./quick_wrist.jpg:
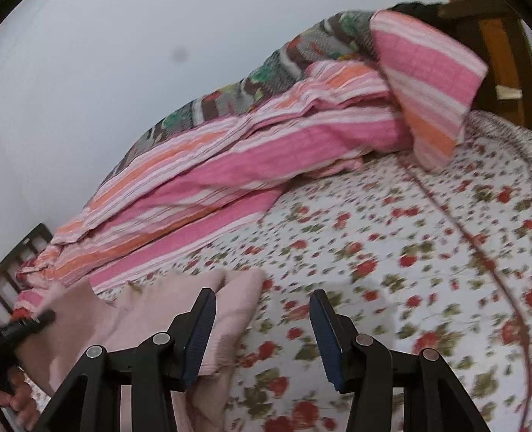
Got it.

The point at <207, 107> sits 55.5 cm from the camera.
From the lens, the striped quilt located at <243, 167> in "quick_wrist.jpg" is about 43.5 cm away.
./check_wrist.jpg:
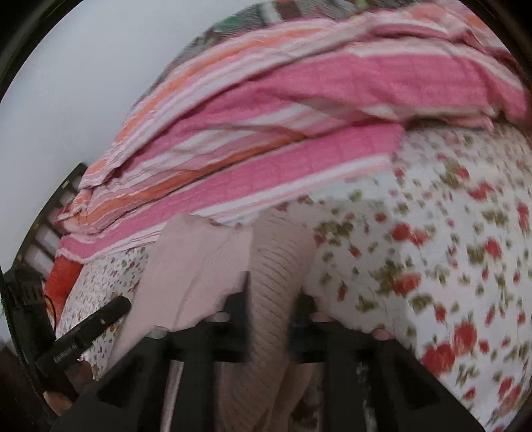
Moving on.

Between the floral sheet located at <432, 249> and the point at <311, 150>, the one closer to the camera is the floral sheet located at <432, 249>.
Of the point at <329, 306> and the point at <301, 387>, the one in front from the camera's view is the point at <301, 387>.
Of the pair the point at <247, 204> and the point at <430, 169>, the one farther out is the point at <247, 204>.
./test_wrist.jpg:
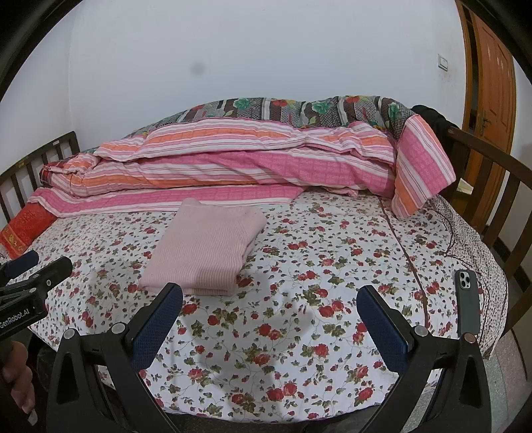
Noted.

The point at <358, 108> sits 54.7 cm from the camera.
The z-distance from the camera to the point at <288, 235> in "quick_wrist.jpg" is 33.9 cm.
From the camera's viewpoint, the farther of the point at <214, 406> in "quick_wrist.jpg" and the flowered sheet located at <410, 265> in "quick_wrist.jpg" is the flowered sheet located at <410, 265> in "quick_wrist.jpg".
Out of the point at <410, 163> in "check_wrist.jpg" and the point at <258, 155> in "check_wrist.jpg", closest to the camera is the point at <410, 163> in "check_wrist.jpg".
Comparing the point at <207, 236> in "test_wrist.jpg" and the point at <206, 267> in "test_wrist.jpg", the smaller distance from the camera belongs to the point at <206, 267> in "test_wrist.jpg".
